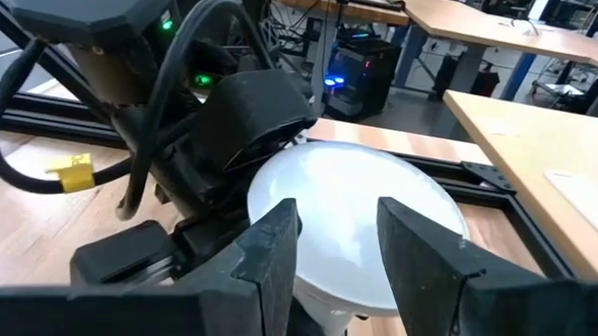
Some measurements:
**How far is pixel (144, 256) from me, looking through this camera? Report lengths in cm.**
I'd say 13.7 centimetres.

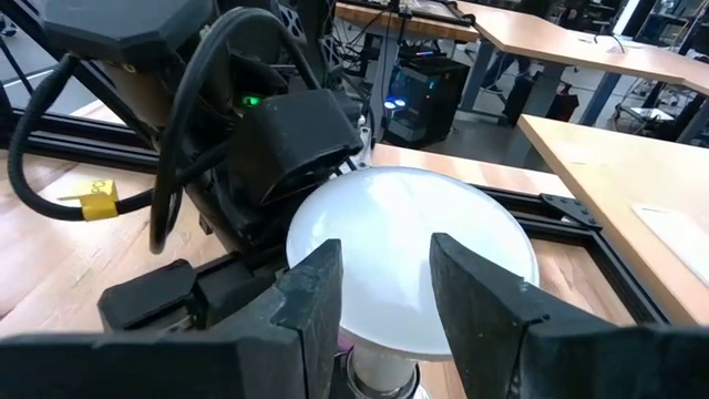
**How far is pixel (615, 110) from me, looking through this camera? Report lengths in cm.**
I'd say 259.7 centimetres.

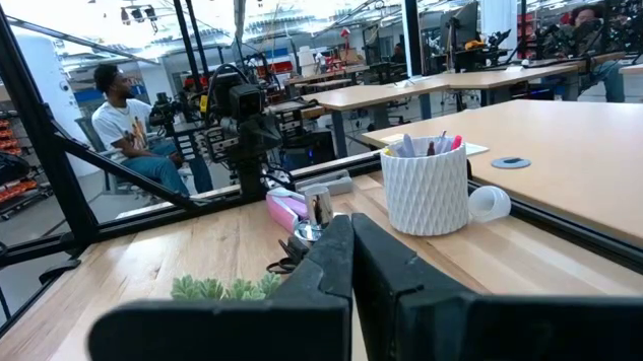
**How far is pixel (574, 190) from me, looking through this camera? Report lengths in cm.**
I'd say 48.4 centimetres.

